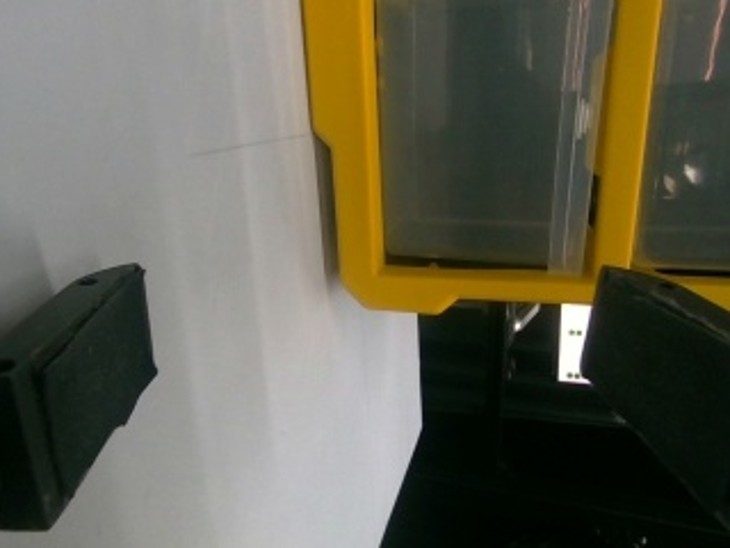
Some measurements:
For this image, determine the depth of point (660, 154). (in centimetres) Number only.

18.0

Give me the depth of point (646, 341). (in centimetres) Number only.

8.6

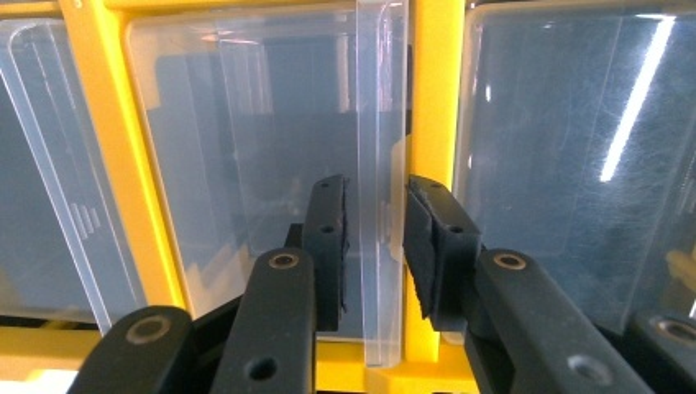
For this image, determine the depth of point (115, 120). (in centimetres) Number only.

9.8

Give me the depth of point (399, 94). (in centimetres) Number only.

8.4

